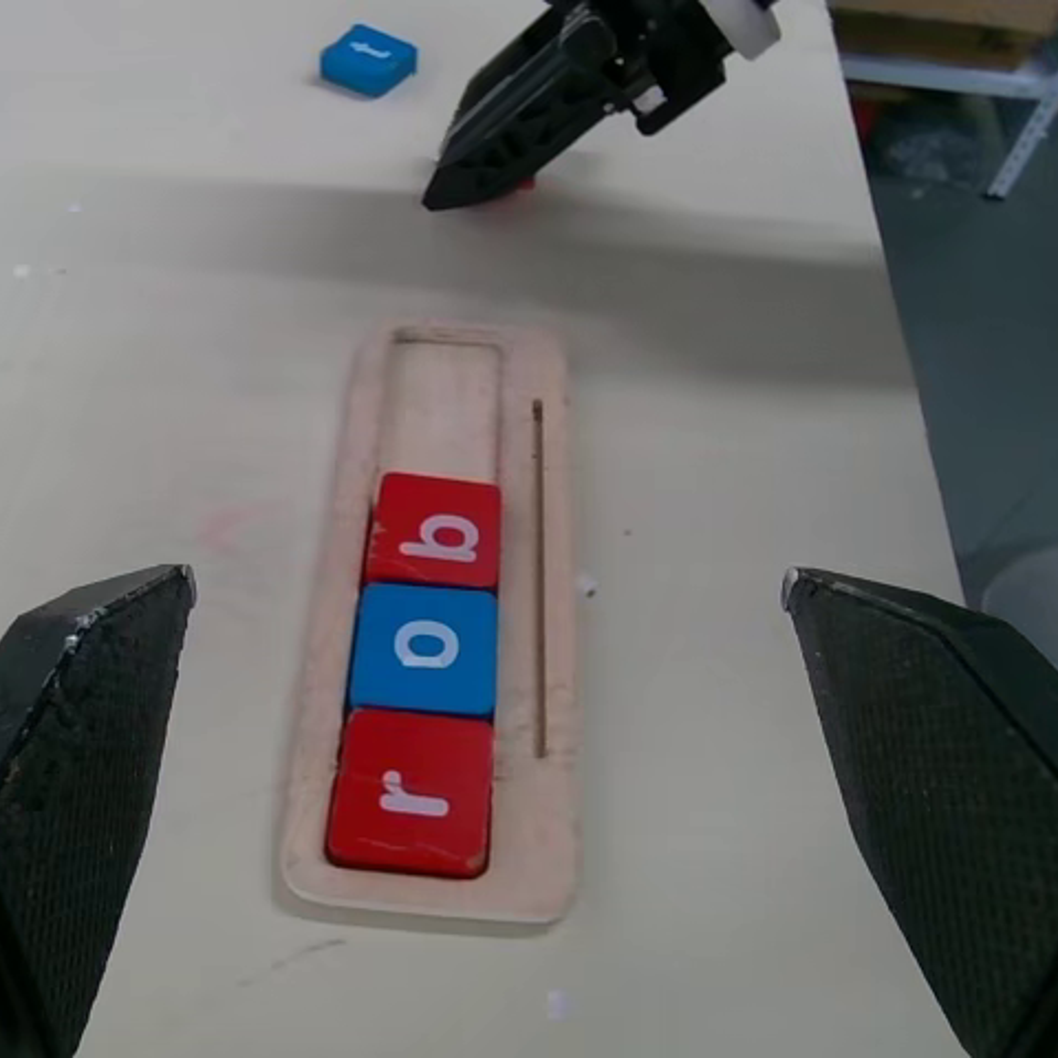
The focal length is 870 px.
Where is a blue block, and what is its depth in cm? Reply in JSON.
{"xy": [424, 640], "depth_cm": 19.2}
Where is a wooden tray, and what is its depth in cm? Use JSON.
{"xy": [448, 397], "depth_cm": 23.9}
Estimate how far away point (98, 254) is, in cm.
26.8
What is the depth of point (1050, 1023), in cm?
6.1
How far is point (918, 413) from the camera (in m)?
0.25
